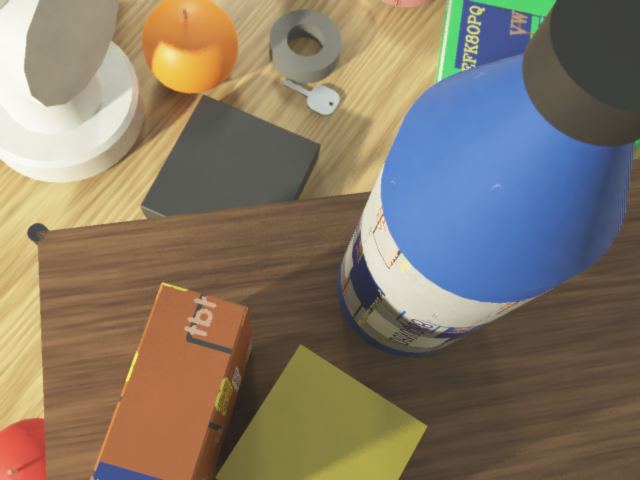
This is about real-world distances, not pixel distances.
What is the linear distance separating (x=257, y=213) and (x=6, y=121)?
0.935 ft

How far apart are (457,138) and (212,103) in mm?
391

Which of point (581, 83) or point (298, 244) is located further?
point (298, 244)

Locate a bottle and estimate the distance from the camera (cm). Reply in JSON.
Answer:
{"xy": [499, 183], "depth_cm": 14.3}

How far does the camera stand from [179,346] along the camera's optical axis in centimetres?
19.7

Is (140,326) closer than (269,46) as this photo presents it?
Yes

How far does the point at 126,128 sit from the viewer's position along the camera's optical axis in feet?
1.627

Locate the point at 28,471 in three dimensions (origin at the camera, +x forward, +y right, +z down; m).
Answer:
(0.392, -0.177, 0.140)

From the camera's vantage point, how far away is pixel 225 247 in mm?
298

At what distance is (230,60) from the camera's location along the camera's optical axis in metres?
0.509

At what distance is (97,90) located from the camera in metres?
0.485

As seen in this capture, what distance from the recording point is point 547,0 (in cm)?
57.3

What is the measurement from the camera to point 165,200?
19.10 inches

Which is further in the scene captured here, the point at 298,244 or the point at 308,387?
the point at 298,244

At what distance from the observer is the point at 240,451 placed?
0.725 feet

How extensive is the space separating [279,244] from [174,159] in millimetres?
226

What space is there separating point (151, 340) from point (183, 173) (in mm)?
311

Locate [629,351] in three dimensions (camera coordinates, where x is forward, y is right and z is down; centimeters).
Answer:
(29.9, 14.3, 5.1)
